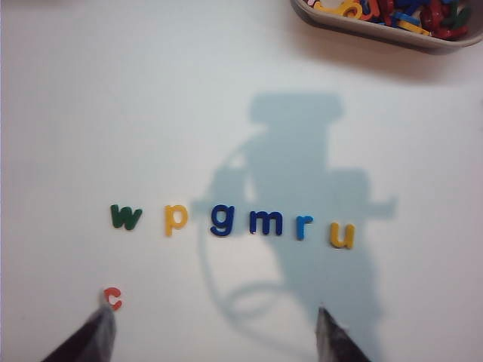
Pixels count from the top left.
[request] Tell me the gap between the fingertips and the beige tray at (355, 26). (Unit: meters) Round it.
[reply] Roughly 0.30 meters.
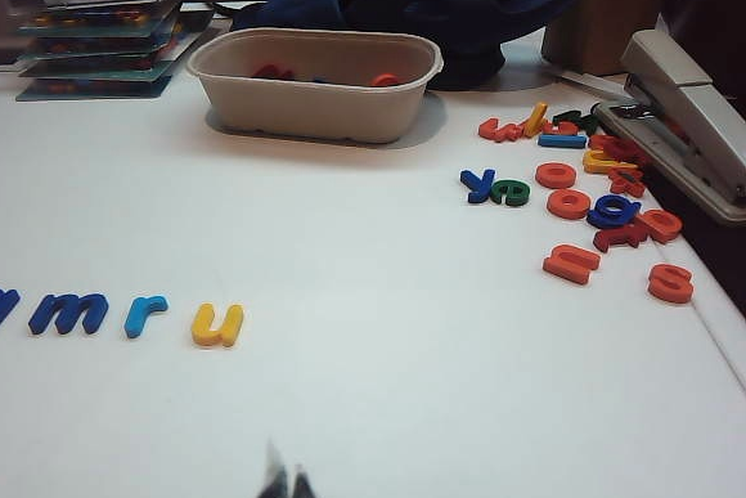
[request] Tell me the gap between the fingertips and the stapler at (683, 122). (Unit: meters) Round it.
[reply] Roughly 0.37 meters.
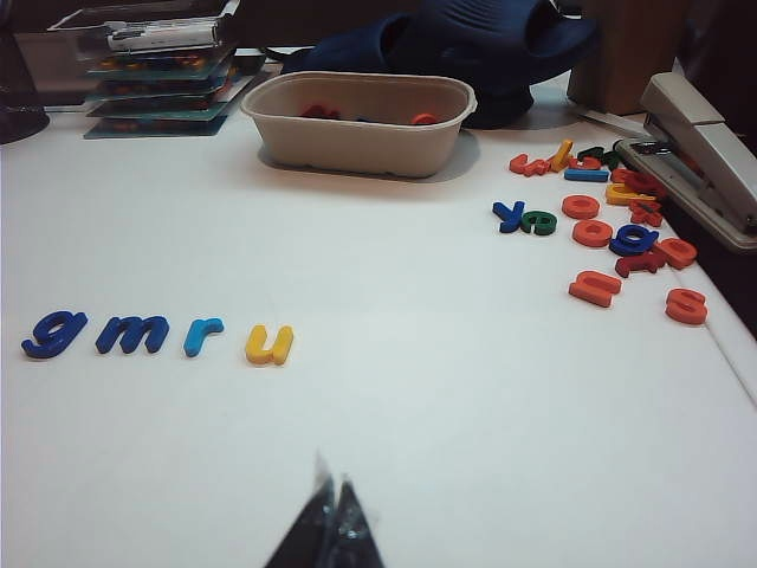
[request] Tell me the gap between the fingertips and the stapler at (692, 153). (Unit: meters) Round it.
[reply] Roughly 0.37 meters.
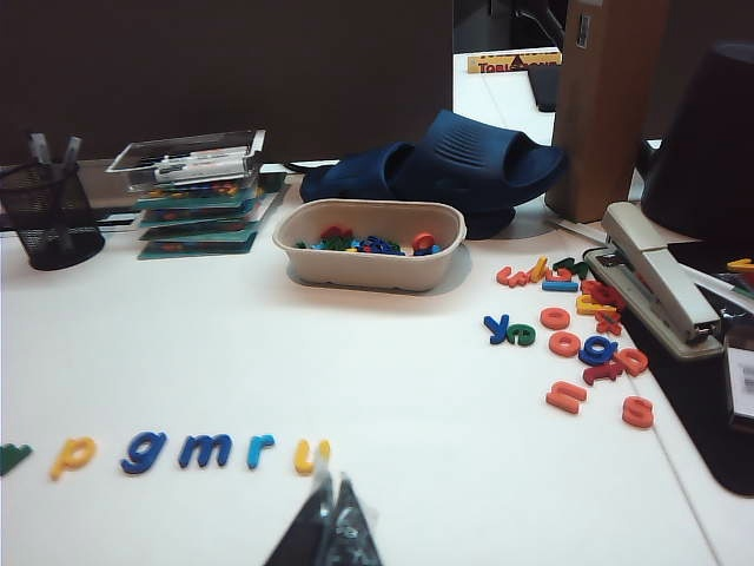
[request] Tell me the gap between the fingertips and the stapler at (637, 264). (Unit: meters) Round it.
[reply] Roughly 0.43 meters.
